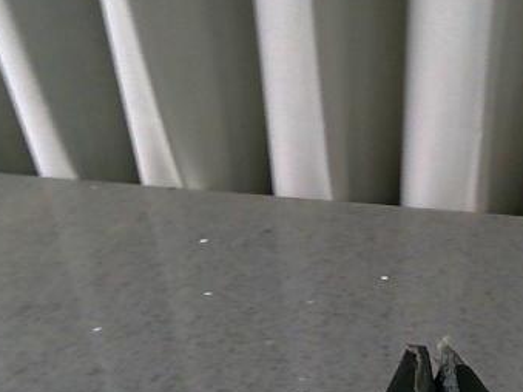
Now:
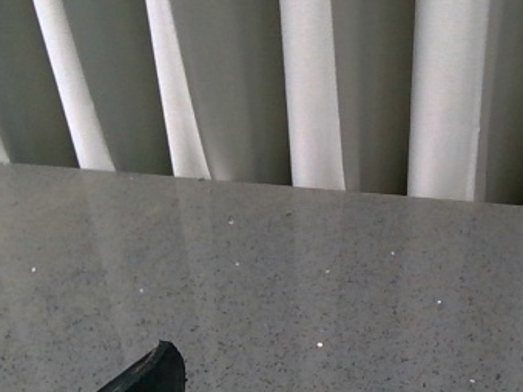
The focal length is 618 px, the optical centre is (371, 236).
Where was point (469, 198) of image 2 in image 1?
[470, 208]
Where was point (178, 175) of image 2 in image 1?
[145, 183]
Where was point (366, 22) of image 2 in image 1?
[352, 13]
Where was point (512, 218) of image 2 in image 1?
[518, 232]
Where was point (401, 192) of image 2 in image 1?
[394, 200]
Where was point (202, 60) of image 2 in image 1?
[167, 58]
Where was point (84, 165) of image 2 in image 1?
[41, 172]
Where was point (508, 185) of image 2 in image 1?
[513, 188]
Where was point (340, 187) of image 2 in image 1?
[326, 196]
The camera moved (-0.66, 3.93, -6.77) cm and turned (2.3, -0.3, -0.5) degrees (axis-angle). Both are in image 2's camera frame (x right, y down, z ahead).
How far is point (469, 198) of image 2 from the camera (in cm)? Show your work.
In image 1: (470, 208)
Lens distortion: small
With the camera's turn undone = (470, 208) rotated by (-2.3, 0.3, 0.5) degrees = (473, 234)
Disparity in y = 234 - 198 = 36 px
Pixels from centre = 234 - 236 = -2 px
Depth = (focal length * move down - pixels from centre * move ahead) / disparity = (618 * 3.93 - (-2) * (-6.77)) / 36 = (2428.74 - 13.54) / 36 = 2415.2 / 36 = 67.1 cm
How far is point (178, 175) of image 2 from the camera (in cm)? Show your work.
In image 1: (145, 183)
Lens distortion: small
With the camera's turn undone = (145, 183) rotated by (-2.3, 0.3, 0.5) degrees = (150, 206)
Disparity in y = 206 - 175 = 31 px
Pixels from centre = 206 - 236 = -30 px
Depth = (focal length * move down - pixels from centre * move ahead) / disparity = (618 * 3.93 - (-30) * (-6.77)) / 31 = (2428.74 - 203.1) / 31 = 2225.64 / 31 = 71.8 cm
